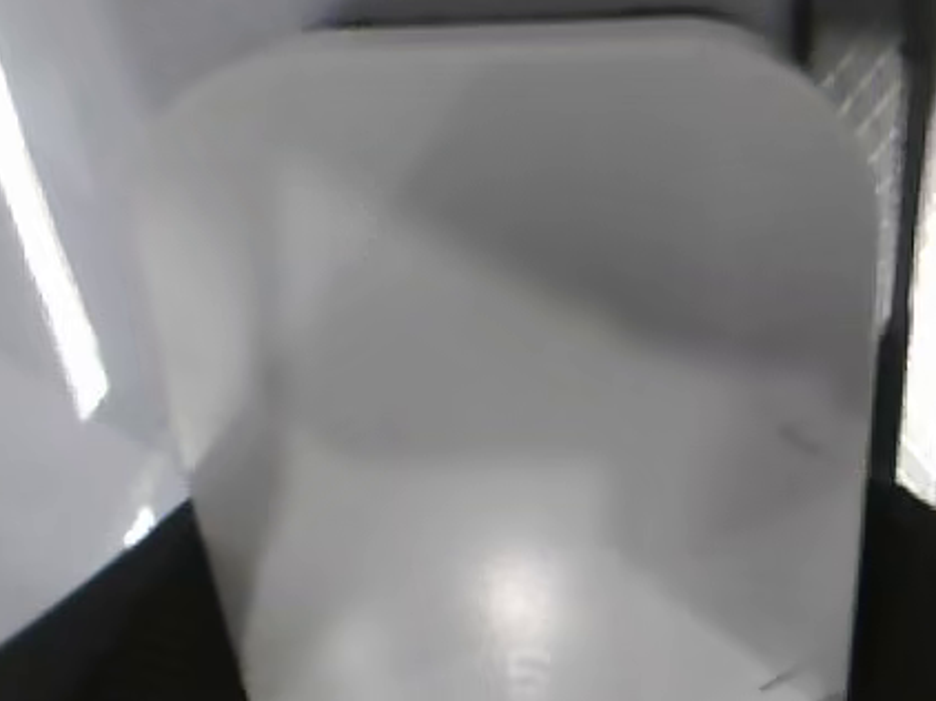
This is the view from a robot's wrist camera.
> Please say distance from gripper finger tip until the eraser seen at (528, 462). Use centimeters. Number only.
2.7
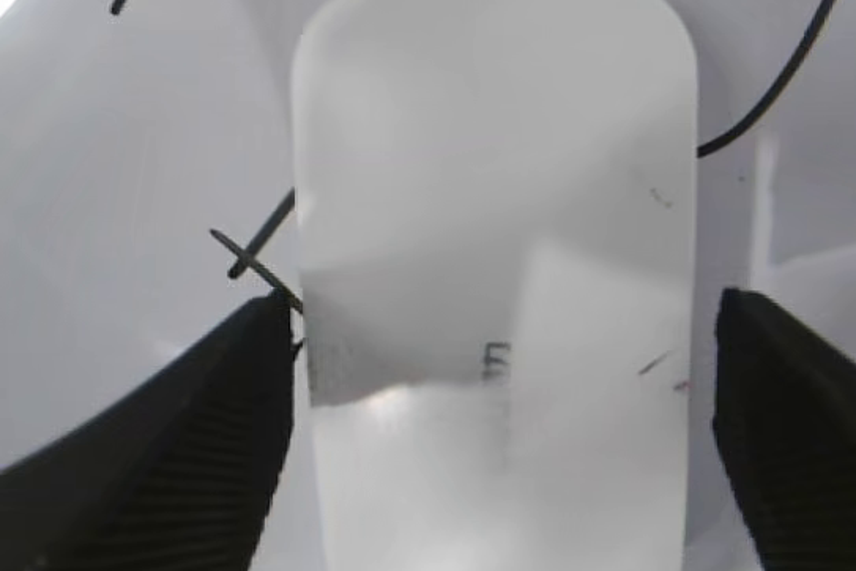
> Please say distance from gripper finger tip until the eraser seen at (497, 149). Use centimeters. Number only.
3.1
